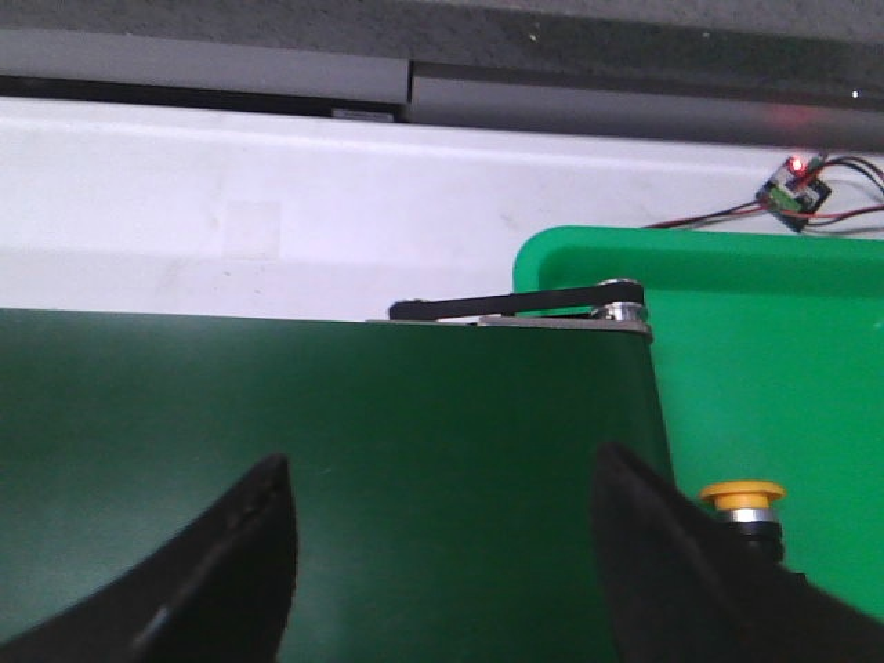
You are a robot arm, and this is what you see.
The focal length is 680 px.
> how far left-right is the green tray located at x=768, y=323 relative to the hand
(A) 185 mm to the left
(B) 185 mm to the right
(B)
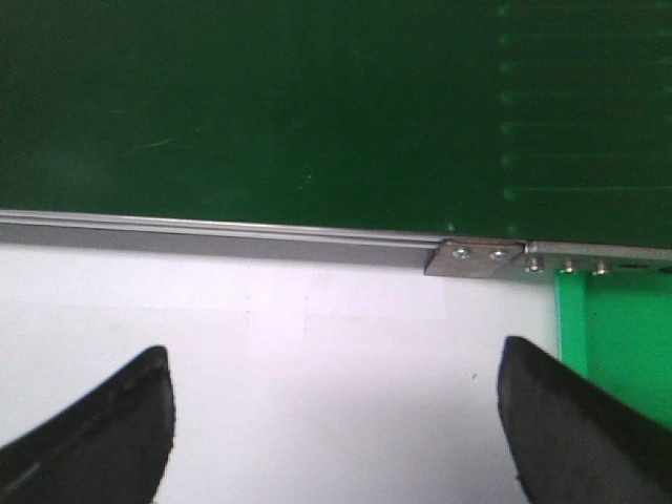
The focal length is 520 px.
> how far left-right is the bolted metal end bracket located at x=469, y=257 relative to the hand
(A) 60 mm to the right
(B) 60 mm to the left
(A)
